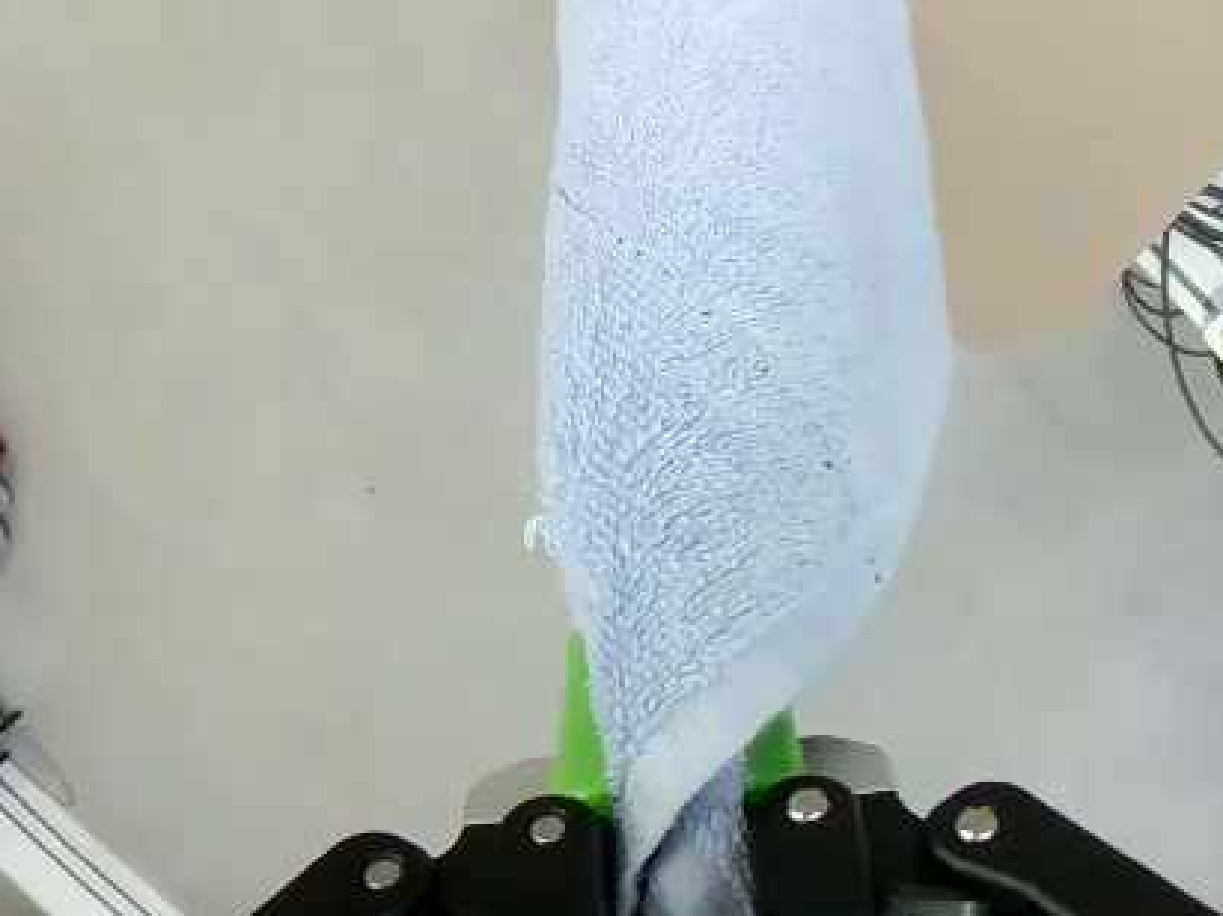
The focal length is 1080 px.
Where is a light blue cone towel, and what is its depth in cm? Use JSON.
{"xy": [745, 322], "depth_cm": 13.6}
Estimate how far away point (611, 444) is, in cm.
13.4
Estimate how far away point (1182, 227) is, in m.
0.559
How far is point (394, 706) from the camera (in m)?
2.187
